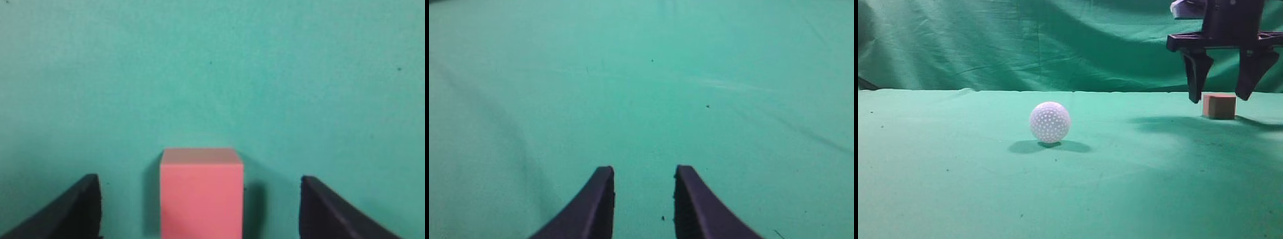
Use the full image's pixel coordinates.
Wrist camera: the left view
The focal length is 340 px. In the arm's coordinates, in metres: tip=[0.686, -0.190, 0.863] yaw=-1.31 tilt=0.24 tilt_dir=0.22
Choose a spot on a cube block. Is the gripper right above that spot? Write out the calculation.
Cube block: pixel (200, 194)
Going straight down, the gripper lands at: (196, 153)
Gap right in the picture ≈ 0.002 m
Gap up in the picture ≈ -0.015 m
Picture right, in the arm's axes = (cos(yaw), sin(yaw)) = (cos(-1.31), sin(-1.31)) = (0.258, -0.966)
Picture up, in the arm's axes = (-sin(yaw), cos(yaw)) = (0.966, 0.258)
Move = gap right * picture right + gap up * picture up = 0.002 * (0.258, -0.966) + (-0.015) * (0.966, 0.258) = (-0.014, -0.006) m
New position = tip + move = (0.686, -0.190) + (-0.014, -0.006) = (0.672, -0.196) m
Length of the move = sqrt((-0.014)^2 + (-0.006)^2) = 0.015 m
Lined up (within 0.02 m)? 0.015 < 0.02, so yes
